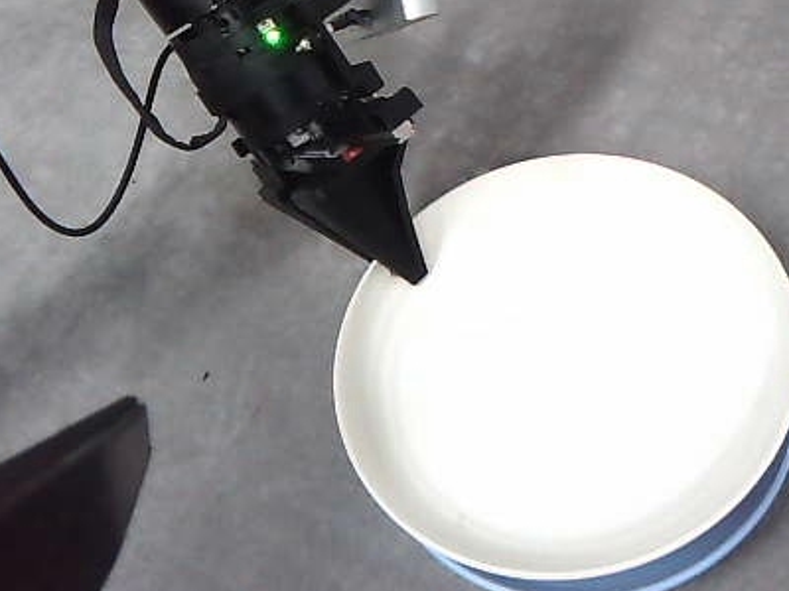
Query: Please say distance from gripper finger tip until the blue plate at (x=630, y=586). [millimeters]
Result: 263 millimeters
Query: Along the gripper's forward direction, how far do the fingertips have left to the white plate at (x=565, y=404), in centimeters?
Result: 22.7 centimeters
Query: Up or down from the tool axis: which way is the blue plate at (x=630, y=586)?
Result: Down
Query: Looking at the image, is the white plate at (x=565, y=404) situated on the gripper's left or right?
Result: Right
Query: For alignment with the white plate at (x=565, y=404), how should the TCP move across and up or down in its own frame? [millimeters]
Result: Right: 40 millimeters / down: 148 millimeters
